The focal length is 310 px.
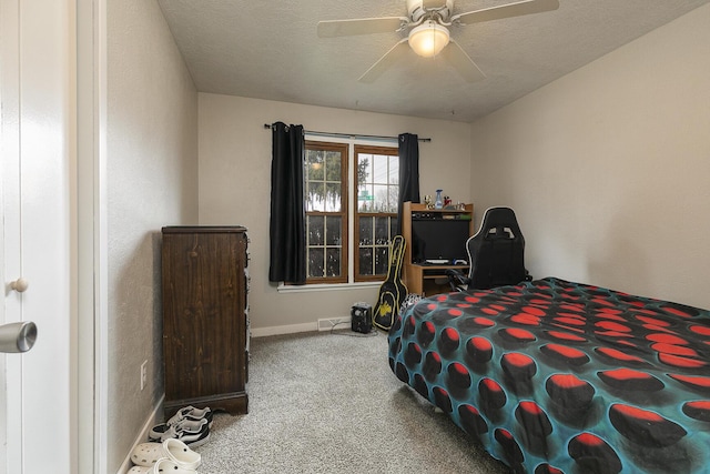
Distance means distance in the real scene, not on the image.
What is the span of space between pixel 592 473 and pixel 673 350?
664 mm

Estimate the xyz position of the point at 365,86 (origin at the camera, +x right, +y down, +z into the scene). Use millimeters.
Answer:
(103, -1469, 3002)

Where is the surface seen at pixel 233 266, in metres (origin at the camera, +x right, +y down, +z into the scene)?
(-0.74, 0.18, 1.89)

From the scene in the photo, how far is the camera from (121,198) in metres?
1.36

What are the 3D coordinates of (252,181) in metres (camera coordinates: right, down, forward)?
(-1.10, -0.60, 3.31)

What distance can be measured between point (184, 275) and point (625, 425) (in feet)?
6.70

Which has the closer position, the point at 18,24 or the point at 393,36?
the point at 18,24

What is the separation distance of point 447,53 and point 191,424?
2985mm

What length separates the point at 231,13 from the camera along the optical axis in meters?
2.00

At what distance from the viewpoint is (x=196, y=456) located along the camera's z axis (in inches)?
55.3

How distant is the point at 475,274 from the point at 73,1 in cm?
263

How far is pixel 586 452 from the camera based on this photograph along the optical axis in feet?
3.29

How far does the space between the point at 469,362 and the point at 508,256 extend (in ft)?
4.53

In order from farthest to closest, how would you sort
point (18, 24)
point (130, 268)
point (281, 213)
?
point (281, 213), point (130, 268), point (18, 24)

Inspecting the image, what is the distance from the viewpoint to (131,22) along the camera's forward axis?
4.83 feet

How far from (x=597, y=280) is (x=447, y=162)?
2135 mm

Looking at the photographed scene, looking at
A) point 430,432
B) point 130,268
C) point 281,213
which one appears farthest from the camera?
point 281,213

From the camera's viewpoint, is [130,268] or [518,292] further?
[518,292]

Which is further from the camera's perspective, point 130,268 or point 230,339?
point 230,339

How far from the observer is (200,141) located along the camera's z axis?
3.14 m

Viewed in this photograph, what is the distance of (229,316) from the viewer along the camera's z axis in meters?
1.88

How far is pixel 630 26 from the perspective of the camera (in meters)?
2.09

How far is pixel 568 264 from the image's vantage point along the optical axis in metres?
2.79
